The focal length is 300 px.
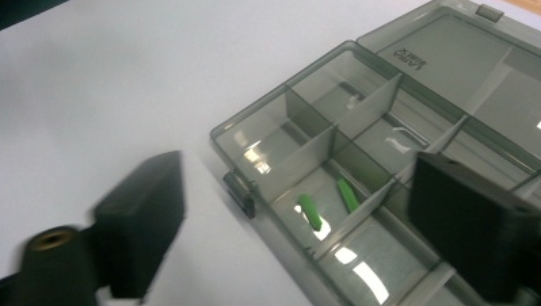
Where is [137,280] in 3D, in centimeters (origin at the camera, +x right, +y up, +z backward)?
(-2.9, -2.8, -6.4)

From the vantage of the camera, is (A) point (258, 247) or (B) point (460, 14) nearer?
(A) point (258, 247)

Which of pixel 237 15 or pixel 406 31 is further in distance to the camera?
pixel 237 15

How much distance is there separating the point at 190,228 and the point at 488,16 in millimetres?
317

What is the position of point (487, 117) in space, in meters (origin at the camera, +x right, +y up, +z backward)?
(0.164, 0.027, -0.222)

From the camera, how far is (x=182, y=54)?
29.6 centimetres

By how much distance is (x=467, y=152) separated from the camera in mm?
208

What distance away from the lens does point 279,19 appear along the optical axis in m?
0.307

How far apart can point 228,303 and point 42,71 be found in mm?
308

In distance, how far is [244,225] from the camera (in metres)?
0.201

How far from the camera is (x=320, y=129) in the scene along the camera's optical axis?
0.666ft

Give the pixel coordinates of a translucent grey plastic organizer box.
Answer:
(388, 161)

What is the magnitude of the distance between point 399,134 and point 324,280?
128 mm

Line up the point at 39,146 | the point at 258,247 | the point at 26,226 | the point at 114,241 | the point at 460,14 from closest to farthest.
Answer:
the point at 114,241
the point at 258,247
the point at 26,226
the point at 39,146
the point at 460,14

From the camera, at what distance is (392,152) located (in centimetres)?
21.5

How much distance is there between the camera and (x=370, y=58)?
22.2 centimetres

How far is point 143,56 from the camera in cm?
30.2

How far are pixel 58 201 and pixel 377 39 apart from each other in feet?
0.967
